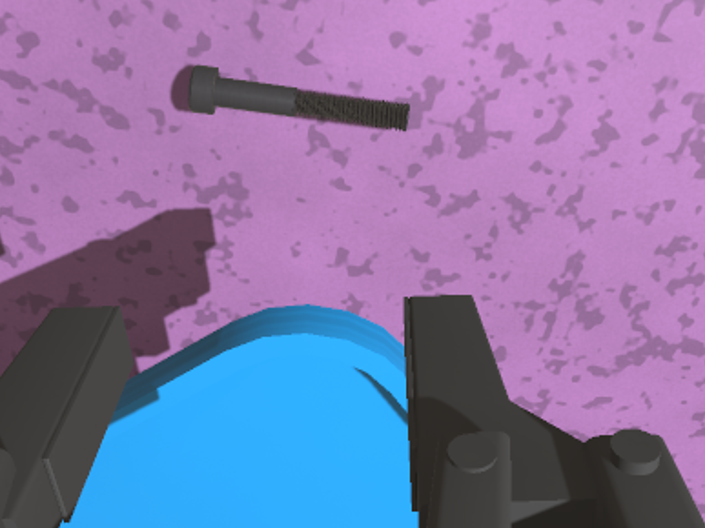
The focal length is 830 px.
### Give me the range from the camera to the bolt at pixel column 286, row 101.
A. 0.339 meters B. 0.162 meters
B. 0.162 meters

### distance from camera to point column 221, row 284?
A. 0.394 meters B. 0.193 meters
B. 0.193 meters

### Tell me the distance from the viewpoint to point column 649, row 301.
A. 0.104 meters B. 0.195 meters
B. 0.195 meters

### what is distance between the bolt at pixel column 286, row 101 and point column 328, row 454
A. 0.099 meters B. 0.047 meters
A. 0.099 meters

### Distance of point column 48, row 268 relative to point column 221, row 284?
A. 0.039 meters B. 0.076 meters C. 0.148 meters D. 0.020 meters
A. 0.039 meters

### which one is more distant point column 654, row 181 or point column 328, row 454
A. point column 328, row 454 B. point column 654, row 181
A. point column 328, row 454

### Guess how far point column 319, row 508 is from the lens.
A. 0.506 meters B. 0.340 meters C. 0.229 meters D. 0.752 meters
C. 0.229 meters

### Kindly provide the distance between point column 623, row 124 and point column 654, row 181.
A. 0.030 meters B. 0.016 meters
B. 0.016 meters

